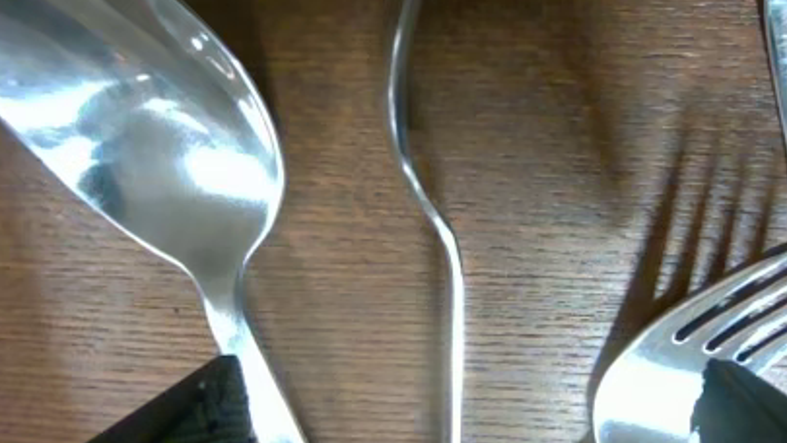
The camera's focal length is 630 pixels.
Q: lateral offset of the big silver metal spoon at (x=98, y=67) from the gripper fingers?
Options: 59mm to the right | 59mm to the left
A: 59mm to the left
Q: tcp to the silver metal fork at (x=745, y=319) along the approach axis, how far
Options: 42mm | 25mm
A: 25mm
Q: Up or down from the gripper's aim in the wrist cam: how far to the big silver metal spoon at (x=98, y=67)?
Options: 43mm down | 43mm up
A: 43mm up
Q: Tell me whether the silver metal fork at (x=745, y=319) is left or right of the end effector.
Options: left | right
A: right
